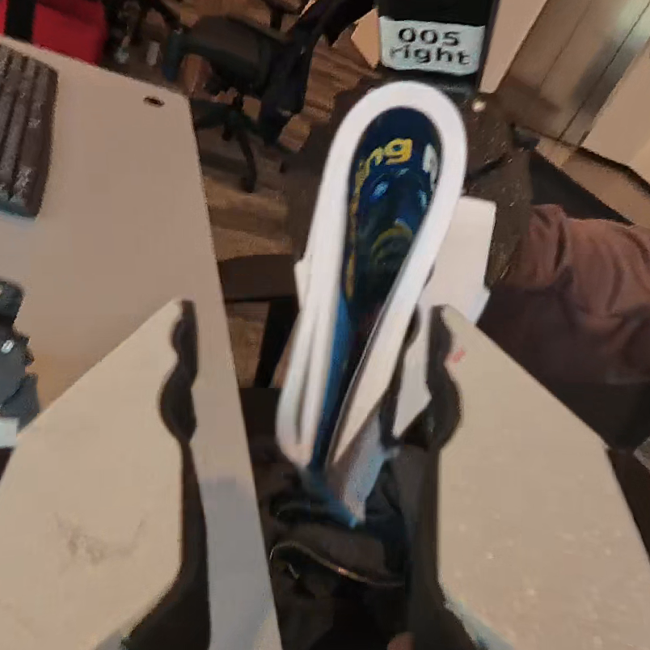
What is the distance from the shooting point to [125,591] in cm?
6.9

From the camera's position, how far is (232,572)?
1.591 ft

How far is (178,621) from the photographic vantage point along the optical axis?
0.07 meters

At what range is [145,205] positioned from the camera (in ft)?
2.83

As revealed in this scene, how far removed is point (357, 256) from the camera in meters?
0.17

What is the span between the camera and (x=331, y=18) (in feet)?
8.40

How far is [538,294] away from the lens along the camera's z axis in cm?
35.1

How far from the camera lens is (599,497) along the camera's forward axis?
0.274 ft

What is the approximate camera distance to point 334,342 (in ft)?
0.53
